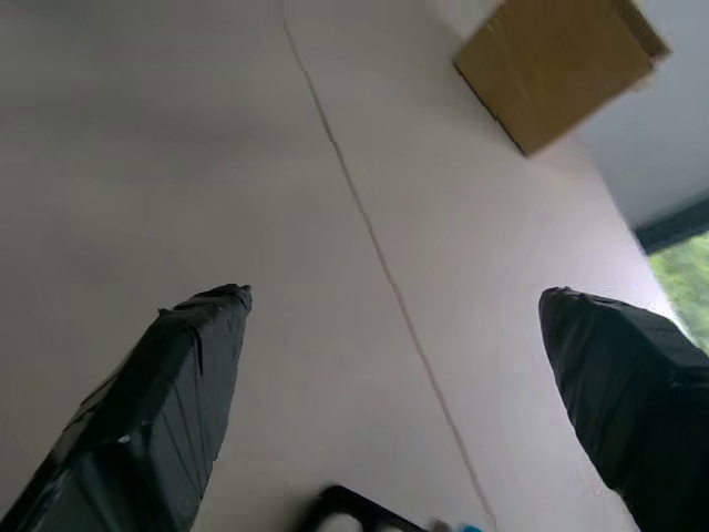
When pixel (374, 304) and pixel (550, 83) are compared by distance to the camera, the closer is pixel (374, 304).
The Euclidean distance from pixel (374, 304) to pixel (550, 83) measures 29 cm.
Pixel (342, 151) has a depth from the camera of 33 cm.
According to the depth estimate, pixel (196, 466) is 7 cm from the camera.
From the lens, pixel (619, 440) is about 7 cm away.
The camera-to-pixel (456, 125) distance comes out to 44 cm.
